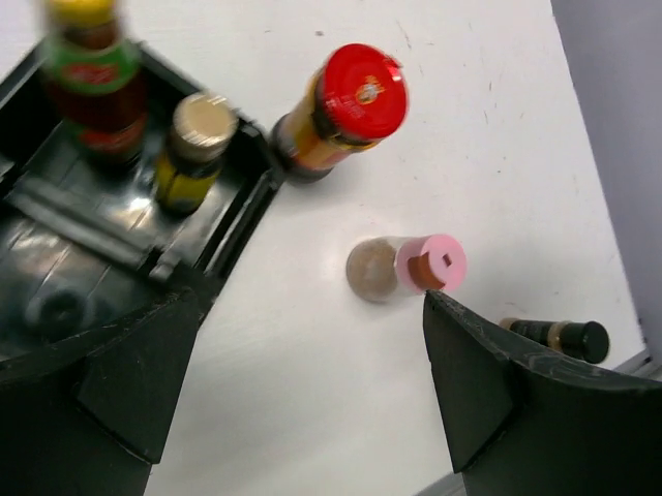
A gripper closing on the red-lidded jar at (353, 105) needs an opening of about 6.0 centimetres.
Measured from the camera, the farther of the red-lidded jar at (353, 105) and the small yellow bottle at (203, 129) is the red-lidded jar.
